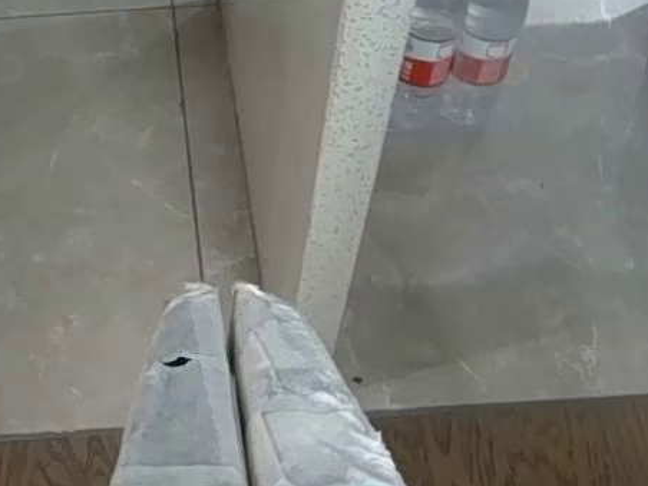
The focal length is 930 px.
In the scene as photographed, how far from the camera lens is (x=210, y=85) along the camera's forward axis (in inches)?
45.58

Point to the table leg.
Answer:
(301, 76)

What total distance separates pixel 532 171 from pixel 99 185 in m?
0.483

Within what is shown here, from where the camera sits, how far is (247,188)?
1.053 metres

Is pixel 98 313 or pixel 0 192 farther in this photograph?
pixel 0 192

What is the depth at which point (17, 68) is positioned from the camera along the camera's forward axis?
1143mm

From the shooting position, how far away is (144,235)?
3.257ft

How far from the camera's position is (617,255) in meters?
1.052

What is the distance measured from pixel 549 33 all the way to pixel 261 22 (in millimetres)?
532

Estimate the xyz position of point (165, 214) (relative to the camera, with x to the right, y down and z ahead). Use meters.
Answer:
(-0.174, -0.031, 1.017)

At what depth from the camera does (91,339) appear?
899 millimetres

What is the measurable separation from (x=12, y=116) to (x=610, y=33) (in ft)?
2.463

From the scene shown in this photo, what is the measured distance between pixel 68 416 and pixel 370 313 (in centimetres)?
32.0

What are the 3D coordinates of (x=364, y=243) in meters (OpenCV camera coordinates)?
(0.038, 0.003, 1.023)

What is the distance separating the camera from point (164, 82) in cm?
115.0

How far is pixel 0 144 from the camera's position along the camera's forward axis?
1057mm
